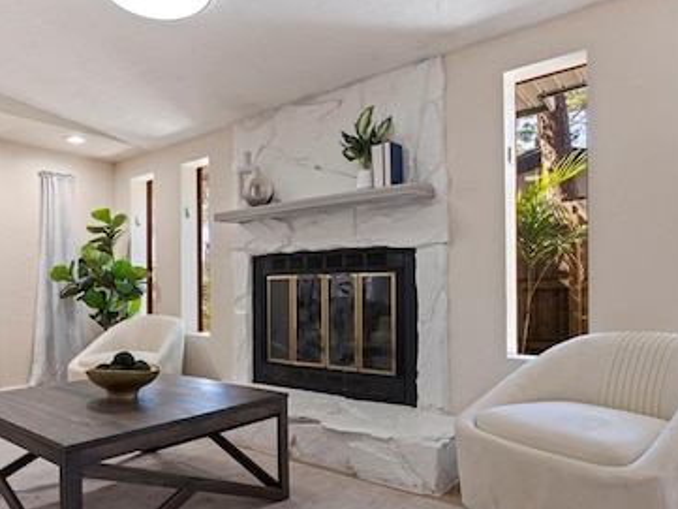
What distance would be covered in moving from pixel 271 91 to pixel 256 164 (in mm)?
576

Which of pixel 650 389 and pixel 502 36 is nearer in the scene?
pixel 650 389

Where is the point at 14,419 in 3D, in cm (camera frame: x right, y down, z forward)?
(-121, 62, 181)

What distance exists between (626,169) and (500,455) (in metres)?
1.48

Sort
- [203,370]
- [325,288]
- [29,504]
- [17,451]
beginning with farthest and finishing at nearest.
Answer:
[203,370] → [325,288] → [17,451] → [29,504]

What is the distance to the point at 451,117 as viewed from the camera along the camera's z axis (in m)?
3.33

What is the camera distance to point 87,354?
12.9ft

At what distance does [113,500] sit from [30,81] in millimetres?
2918

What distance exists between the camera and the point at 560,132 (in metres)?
4.32

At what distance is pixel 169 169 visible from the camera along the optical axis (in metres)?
4.80

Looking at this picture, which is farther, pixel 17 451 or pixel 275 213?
pixel 275 213

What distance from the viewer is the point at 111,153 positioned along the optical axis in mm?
4937

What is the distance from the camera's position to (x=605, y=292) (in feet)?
9.35

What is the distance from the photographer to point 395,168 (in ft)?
11.1

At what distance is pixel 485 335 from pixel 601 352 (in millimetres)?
719

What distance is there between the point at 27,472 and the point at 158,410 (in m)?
1.17

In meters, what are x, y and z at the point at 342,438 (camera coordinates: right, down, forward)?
(0.01, 0.96, 2.82)

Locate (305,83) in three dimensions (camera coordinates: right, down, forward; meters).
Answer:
(-0.25, -1.12, 3.69)

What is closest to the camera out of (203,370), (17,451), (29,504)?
(29,504)

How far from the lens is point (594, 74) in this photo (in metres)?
2.95

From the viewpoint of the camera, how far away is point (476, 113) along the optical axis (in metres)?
3.25

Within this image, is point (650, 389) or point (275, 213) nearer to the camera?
point (650, 389)

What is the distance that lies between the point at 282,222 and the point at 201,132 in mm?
1203
